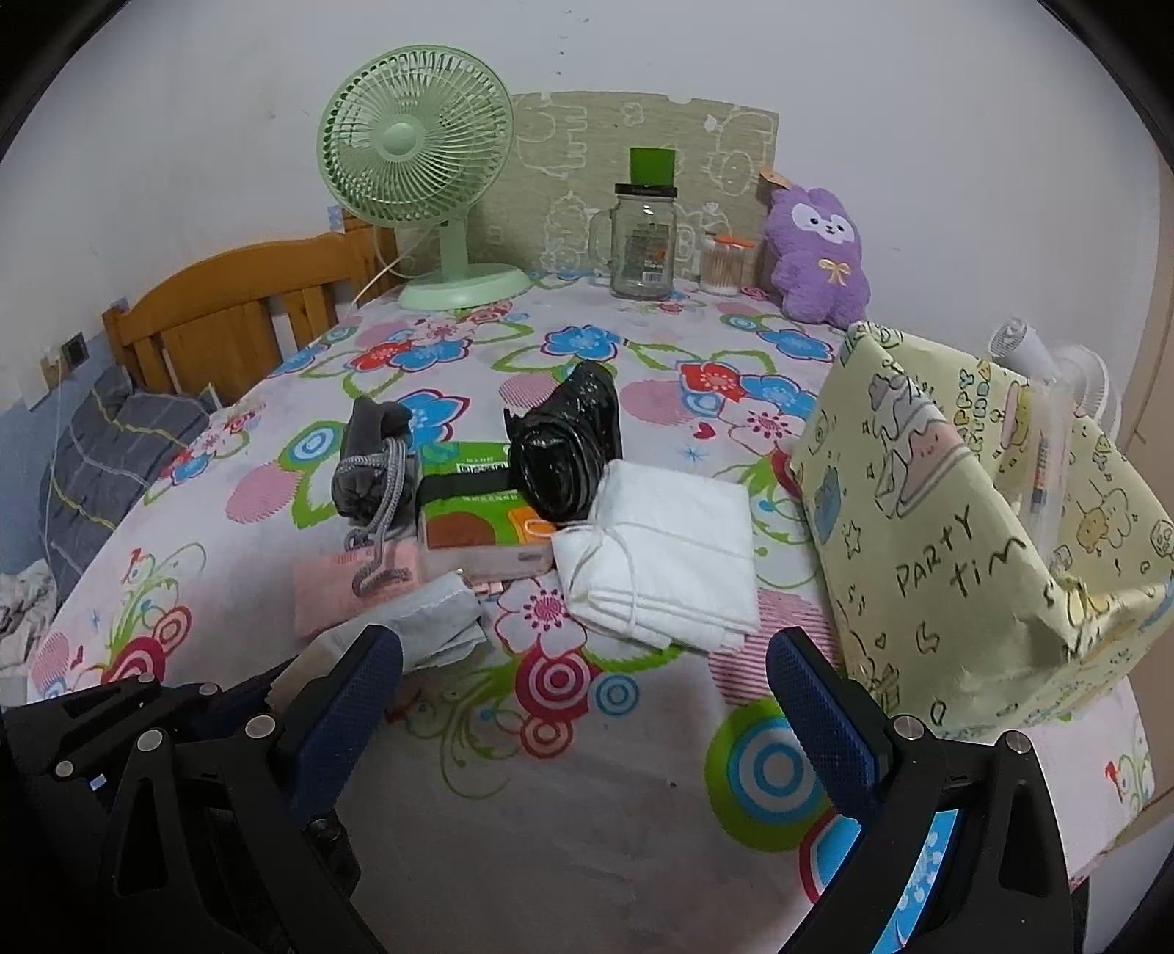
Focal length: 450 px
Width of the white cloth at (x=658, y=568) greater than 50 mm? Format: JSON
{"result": true}
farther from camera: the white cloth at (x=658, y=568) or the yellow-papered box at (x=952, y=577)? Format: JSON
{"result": "white cloth"}
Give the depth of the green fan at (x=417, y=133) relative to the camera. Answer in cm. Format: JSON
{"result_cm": 30.1}
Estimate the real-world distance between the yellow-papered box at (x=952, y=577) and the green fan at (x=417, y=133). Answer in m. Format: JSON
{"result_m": 0.498}
